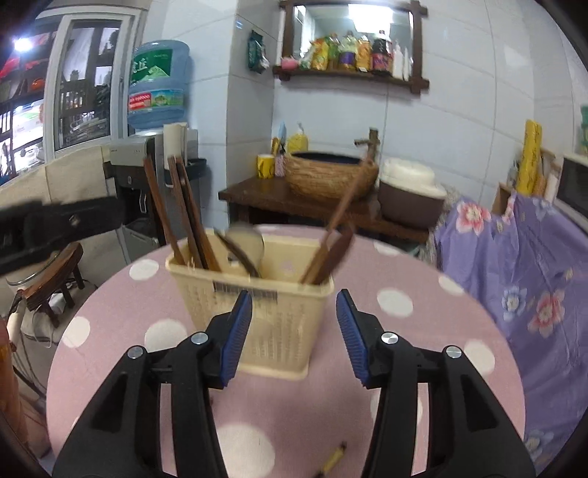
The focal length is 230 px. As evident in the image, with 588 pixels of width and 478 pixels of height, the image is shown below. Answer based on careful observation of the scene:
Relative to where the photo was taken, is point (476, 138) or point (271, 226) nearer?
point (271, 226)

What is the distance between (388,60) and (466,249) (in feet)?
2.742

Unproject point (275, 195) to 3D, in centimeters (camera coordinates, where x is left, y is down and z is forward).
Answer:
(7.1, -15.9, 84.9)

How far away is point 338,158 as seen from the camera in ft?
3.322

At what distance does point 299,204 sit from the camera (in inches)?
30.53

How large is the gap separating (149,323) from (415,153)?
119.4cm

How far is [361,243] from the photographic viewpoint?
1.802 ft

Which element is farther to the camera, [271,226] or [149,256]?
[271,226]

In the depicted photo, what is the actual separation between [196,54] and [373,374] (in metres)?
1.149

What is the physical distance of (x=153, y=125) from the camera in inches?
27.19

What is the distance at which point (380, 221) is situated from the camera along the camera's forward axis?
2.265ft

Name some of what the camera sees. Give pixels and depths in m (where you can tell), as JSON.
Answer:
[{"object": "small yellowish stick", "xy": [332, 460]}, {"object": "pink polka-dot table", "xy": [430, 318], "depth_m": 0.326}, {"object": "cream plastic utensil holder", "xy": [279, 331], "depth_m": 0.191}, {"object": "blurred metal spoon", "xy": [240, 252], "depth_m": 0.186}]

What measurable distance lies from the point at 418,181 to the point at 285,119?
0.812 m

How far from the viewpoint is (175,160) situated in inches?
7.58

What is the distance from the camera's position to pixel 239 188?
0.919 meters

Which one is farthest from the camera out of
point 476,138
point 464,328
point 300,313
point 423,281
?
point 476,138

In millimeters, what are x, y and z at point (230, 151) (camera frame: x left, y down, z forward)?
(267, -364, 878)

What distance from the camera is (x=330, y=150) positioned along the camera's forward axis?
3.588 ft
